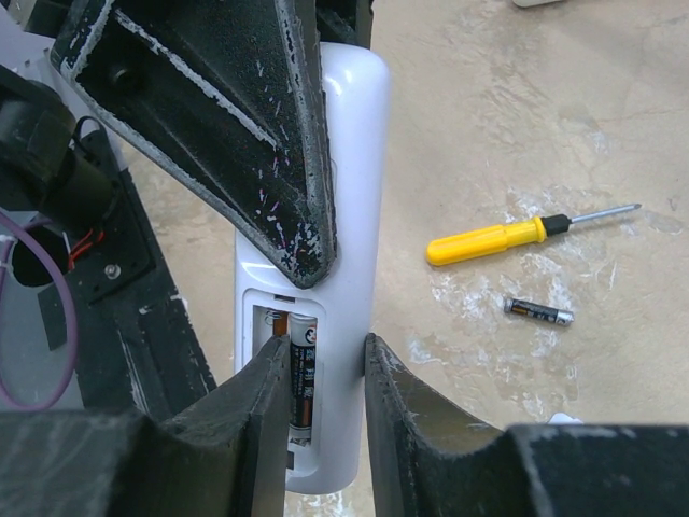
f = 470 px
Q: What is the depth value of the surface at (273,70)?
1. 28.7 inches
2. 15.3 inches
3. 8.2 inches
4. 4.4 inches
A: 4.
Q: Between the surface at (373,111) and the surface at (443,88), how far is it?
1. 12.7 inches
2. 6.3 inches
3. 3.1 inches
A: 1.
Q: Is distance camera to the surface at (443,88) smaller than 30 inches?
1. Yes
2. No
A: 1.
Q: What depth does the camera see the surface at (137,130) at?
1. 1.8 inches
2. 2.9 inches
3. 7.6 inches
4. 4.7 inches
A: 4.
